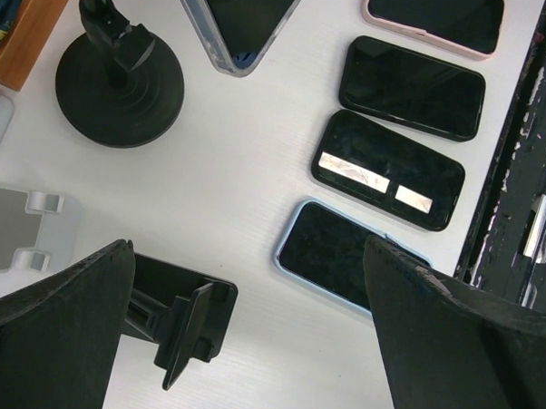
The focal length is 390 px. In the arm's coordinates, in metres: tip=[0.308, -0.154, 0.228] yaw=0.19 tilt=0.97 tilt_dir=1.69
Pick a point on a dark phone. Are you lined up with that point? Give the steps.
Dark phone: pixel (403, 87)
Where the gripper would land if lowered vertically: (225, 237)
Gap right in the picture ≈ 0.176 m
Gap up in the picture ≈ 0.148 m
Picture right, in the arm's axes = (cos(yaw), sin(yaw)) = (cos(0.19), sin(0.19)) = (0.982, 0.189)
Picture up, in the arm's axes = (-sin(yaw), cos(yaw)) = (-0.189, 0.982)
Move = gap right · picture right + gap up · picture up = 0.176 · (0.982, 0.189) + 0.148 · (-0.189, 0.982) = (0.145, 0.179) m
Goal = tip + move = (0.308, -0.154) + (0.145, 0.179) = (0.453, 0.025) m
Distance to move = √(0.145² + 0.179²) = 0.230 m
Lined up (within 0.02 m)? 0.230 ≥ 0.02, so no
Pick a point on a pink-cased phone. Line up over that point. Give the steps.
Pink-cased phone: pixel (414, 33)
Where the gripper would land if lowered vertically: (225, 237)
Gap right in the picture ≈ 0.191 m
Gap up in the picture ≈ 0.207 m
Picture right, in the arm's axes = (cos(yaw), sin(yaw)) = (cos(0.19), sin(0.19)) = (0.982, 0.189)
Picture up, in the arm's axes = (-sin(yaw), cos(yaw)) = (-0.189, 0.982)
Move = gap right · picture right + gap up · picture up = 0.191 · (0.982, 0.189) + 0.207 · (-0.189, 0.982) = (0.148, 0.239) m
Goal = tip + move = (0.308, -0.154) + (0.148, 0.239) = (0.456, 0.085) m
Distance to move = √(0.148² + 0.239²) = 0.281 m
Lined up to begin with (within 0.02 m)? 0.281 ≥ 0.02, so no
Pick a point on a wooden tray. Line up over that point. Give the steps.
Wooden tray: pixel (7, 67)
Where the gripper would land if lowered vertically: (225, 237)
Gap right in the picture ≈ -0.180 m
Gap up in the picture ≈ 0.139 m
Picture right, in the arm's axes = (cos(yaw), sin(yaw)) = (cos(0.19), sin(0.19)) = (0.982, 0.189)
Picture up, in the arm's axes = (-sin(yaw), cos(yaw)) = (-0.189, 0.982)
Move = gap right · picture right + gap up · picture up = -0.180 · (0.982, 0.189) + 0.139 · (-0.189, 0.982) = (-0.203, 0.102) m
Goal = tip + move = (0.308, -0.154) + (-0.203, 0.102) = (0.105, -0.052) m
Distance to move = √((-0.203)² + 0.102²) = 0.227 m
Lined up to begin with (within 0.02 m)? 0.227 ≥ 0.02, so no
